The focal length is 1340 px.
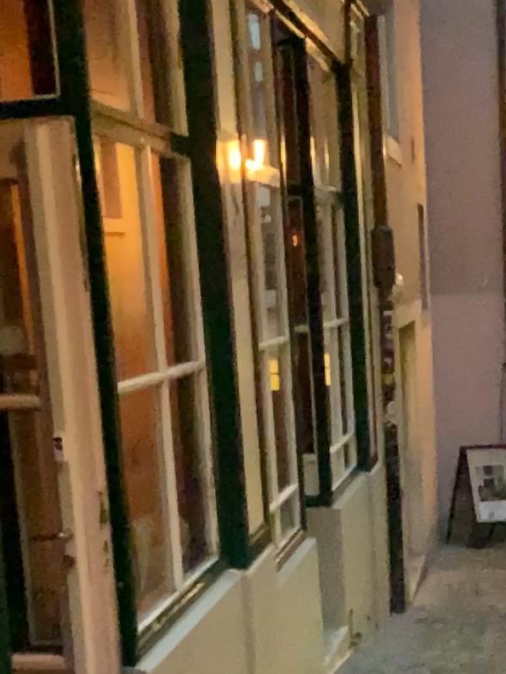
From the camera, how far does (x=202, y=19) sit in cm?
502

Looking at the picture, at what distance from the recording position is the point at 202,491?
4705 mm

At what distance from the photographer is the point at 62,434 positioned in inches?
143

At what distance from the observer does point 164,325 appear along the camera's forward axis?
4.52 meters

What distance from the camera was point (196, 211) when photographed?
193 inches

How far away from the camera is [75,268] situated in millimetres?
3702

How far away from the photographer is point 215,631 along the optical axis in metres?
4.37
